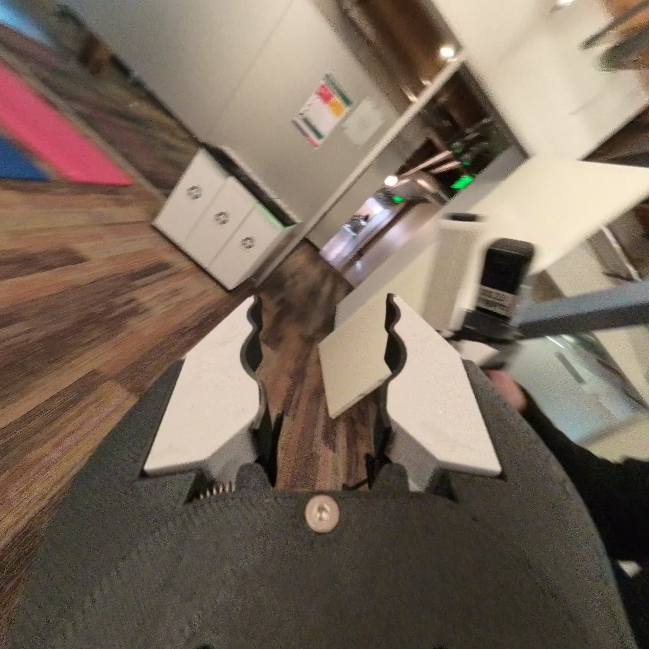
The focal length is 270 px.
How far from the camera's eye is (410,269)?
2.45m

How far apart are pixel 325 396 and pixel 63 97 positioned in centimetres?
353.9

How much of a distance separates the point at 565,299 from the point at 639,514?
1463 mm

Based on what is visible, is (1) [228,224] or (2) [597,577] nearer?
(2) [597,577]

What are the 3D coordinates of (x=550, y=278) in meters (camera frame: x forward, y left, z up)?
(3.727, -3.098, 0.632)

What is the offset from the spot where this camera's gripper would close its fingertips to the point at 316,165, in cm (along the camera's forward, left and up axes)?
(216.2, 6.5, 133.6)

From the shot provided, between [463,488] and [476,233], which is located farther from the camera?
[476,233]

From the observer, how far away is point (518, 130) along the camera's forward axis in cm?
203.8

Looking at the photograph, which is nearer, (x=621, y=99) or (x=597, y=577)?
(x=597, y=577)

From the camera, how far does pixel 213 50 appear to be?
206.0 cm

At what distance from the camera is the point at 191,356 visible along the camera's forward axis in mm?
92

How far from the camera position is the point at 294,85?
2.10m

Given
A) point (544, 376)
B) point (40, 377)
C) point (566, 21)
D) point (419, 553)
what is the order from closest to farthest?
point (419, 553)
point (40, 377)
point (566, 21)
point (544, 376)

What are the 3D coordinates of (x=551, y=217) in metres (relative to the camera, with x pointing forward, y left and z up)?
(1.666, -1.388, 0.652)

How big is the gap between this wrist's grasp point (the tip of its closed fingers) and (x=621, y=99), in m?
3.14

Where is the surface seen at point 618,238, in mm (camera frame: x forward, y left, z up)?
(3048, -3290, 963)

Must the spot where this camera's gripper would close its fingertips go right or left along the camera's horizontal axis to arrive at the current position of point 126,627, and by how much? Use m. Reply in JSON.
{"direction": "left", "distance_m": 0.027}

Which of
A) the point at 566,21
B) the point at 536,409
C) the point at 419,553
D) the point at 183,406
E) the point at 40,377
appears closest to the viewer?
the point at 419,553

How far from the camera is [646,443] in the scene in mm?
4504

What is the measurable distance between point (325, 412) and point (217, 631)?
223.2 centimetres

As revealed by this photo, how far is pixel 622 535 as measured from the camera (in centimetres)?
31.8

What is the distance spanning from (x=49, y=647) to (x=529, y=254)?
1.038ft

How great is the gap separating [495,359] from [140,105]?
5.43 metres

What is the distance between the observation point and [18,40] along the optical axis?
8.249 ft

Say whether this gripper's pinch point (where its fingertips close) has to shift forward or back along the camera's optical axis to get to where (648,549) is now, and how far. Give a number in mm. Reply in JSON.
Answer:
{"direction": "forward", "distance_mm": 150}

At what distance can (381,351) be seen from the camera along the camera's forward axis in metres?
2.12

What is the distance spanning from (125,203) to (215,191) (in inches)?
29.03
